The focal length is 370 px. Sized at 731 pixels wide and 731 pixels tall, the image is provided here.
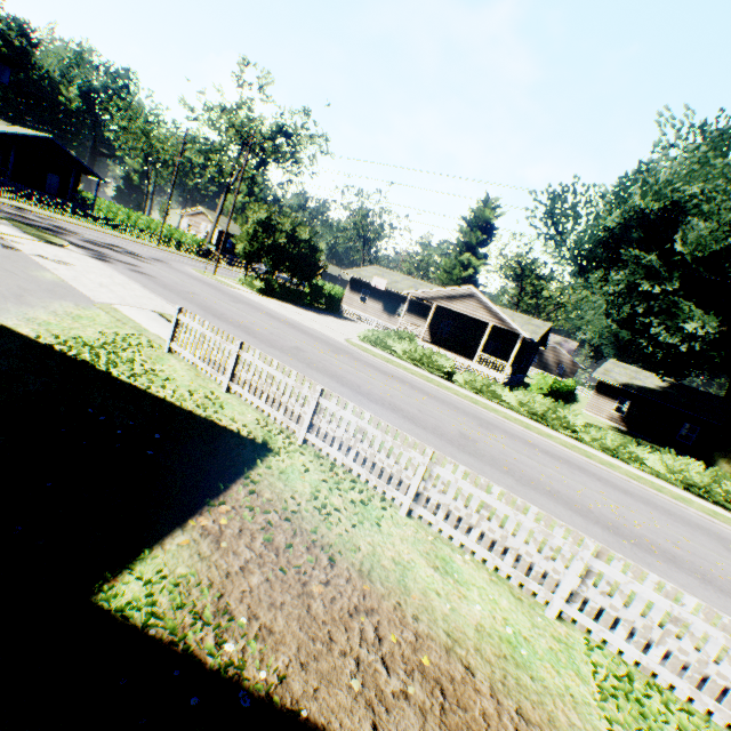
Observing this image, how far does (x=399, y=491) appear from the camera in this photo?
6484 mm

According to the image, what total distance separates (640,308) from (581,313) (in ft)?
215

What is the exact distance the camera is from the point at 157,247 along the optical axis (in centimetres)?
3703

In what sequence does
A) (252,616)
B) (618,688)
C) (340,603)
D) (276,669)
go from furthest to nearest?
(618,688)
(340,603)
(252,616)
(276,669)

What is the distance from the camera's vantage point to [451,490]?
6020mm

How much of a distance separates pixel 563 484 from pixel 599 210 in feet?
51.2

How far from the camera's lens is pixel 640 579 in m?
7.05

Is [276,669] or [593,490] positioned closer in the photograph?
[276,669]

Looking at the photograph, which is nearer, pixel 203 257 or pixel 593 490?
pixel 593 490

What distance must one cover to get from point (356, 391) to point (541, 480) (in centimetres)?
648

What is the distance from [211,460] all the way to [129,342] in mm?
5524

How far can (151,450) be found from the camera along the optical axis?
5559mm

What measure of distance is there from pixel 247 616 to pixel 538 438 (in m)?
15.8

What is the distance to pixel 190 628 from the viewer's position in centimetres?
331

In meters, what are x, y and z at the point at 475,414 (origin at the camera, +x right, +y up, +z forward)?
(5.02, -2.21, 16.64)

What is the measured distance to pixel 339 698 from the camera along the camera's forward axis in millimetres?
3207

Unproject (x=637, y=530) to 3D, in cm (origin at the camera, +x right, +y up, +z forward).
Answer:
(735, -446, 987)

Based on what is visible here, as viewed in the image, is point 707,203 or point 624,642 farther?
point 707,203

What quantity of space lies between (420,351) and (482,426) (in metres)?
9.17

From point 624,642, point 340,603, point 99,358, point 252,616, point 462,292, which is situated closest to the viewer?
point 252,616

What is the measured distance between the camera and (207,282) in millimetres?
25891

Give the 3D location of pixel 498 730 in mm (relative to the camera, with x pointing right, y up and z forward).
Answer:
(1254, -3438, 3443)

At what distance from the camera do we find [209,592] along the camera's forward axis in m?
3.70
